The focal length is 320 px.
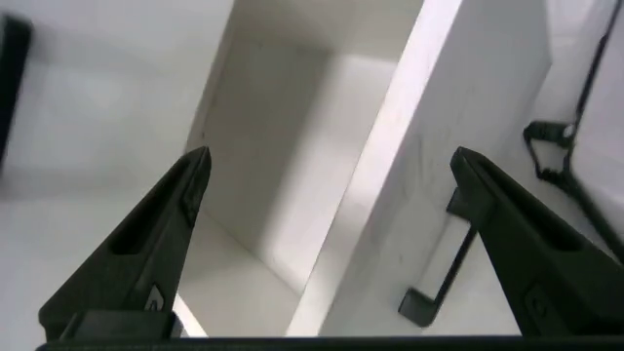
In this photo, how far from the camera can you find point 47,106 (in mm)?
174

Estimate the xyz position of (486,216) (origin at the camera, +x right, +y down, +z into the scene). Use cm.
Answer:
(5.8, 1.1, 10.7)

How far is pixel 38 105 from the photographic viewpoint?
17.1 centimetres

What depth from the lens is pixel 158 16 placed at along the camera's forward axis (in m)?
0.193

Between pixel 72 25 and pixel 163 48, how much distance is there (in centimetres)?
4.6

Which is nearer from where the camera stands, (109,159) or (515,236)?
(515,236)

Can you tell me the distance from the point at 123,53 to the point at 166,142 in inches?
2.40

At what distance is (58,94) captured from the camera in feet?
0.574

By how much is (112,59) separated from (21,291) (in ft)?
0.494

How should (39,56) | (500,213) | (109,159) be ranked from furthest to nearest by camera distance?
(109,159), (39,56), (500,213)

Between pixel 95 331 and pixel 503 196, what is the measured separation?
11.0 cm

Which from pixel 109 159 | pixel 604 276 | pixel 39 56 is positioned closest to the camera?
pixel 604 276

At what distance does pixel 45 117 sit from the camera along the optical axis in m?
0.175

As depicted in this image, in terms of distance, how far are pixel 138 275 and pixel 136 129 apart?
0.162m

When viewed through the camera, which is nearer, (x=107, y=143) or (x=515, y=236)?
(x=515, y=236)

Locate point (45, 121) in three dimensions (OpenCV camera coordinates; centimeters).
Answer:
(-14.5, -3.4, 17.5)

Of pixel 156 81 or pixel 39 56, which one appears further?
pixel 156 81

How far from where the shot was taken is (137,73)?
0.196 m

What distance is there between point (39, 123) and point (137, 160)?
54 mm

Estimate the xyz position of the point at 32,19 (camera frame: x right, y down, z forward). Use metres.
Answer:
(-0.137, -0.081, 0.158)

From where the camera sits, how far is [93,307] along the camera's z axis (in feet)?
0.220

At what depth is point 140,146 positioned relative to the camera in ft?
0.698

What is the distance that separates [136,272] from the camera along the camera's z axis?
0.243ft
